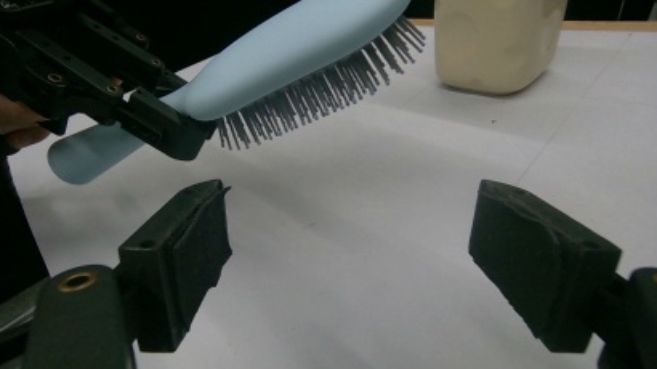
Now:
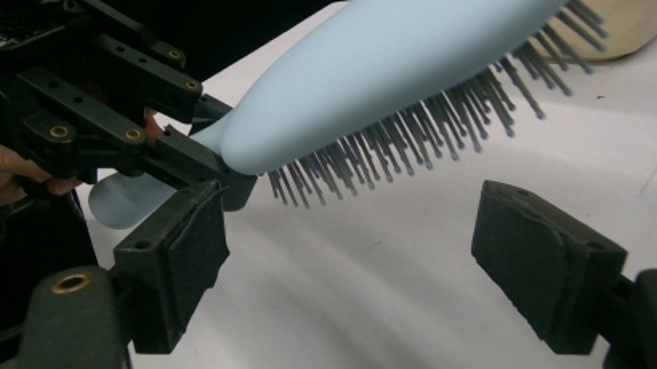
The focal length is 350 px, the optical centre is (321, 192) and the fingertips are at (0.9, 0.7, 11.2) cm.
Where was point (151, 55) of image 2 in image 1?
[122, 35]
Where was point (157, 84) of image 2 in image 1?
[127, 58]
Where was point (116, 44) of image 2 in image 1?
[92, 22]
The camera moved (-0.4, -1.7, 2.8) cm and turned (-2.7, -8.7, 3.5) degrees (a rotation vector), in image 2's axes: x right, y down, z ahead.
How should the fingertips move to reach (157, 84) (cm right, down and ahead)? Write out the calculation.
In image 1: (127, 58)
Lens distortion: small, but the point shifts too little to triangulate reliably
Depth ≈ 15.2 cm
Right of the camera = (x − centre x) × depth / focal length = (157 − 321) × 15.2 / 350 = -7.1 cm
Down from the camera = (y − centre y) × depth / focal length = (84 − 192) × 15.2 / 350 = -4.7 cm
From the fingertips = (right, down, depth) − fingertips = (-7.1, -4.7, 15.2) − (0.9, 0.7, 11.2) = (-8.0, -5.4, 4.0) cm
Between the fingers? no
